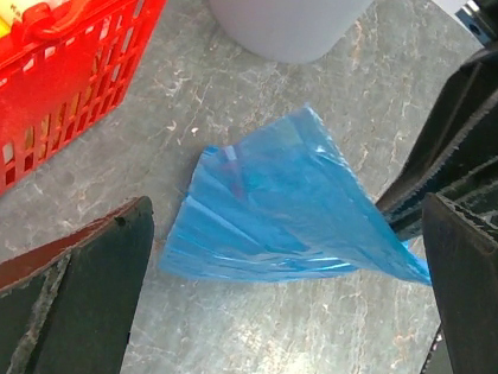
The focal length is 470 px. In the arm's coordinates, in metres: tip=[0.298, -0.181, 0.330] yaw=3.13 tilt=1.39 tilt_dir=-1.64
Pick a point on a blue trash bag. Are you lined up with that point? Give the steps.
Blue trash bag: pixel (275, 209)
Where the gripper would land if lowered straight down: (285, 208)
Offset right in the image ≈ 0.000 m
Offset up in the image ≈ 0.003 m
Image right, in the arm's axes = (cos(yaw), sin(yaw)) = (cos(3.13), sin(3.13)) = (-1.000, 0.012)
Image up, in the arm's axes = (-sin(yaw), cos(yaw)) = (-0.012, -1.000)
Move = offset right · image right + offset up · image up = 0.000 · (-1.000, 0.012) + 0.003 · (-0.012, -1.000) = (0.000, -0.003) m
New position = tip + move = (0.298, -0.181) + (0.000, -0.003) = (0.298, -0.184) m
Length of the move = √(0.000² + (-0.003)²) = 0.003 m
Lined up (within 0.02 m)? 0.003 < 0.02, so yes
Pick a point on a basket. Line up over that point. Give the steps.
Basket: pixel (4, 108)
Where the gripper would land if lowered straight down: (285, 208)
Offset right in the image ≈ -0.133 m
Offset up in the image ≈ 0.104 m
Image right, in the arm's axes = (cos(yaw), sin(yaw)) = (cos(3.13), sin(3.13)) = (-1.000, 0.012)
Image up, in the arm's axes = (-sin(yaw), cos(yaw)) = (-0.012, -1.000)
Move = offset right · image right + offset up · image up = -0.133 · (-1.000, 0.012) + 0.104 · (-0.012, -1.000) = (0.132, -0.106) m
New position = tip + move = (0.298, -0.181) + (0.132, -0.106) = (0.430, -0.287) m
Length of the move = √(0.132² + (-0.106)²) = 0.169 m
Lined up already (within 0.02 m)? 0.169 ≥ 0.02, so no
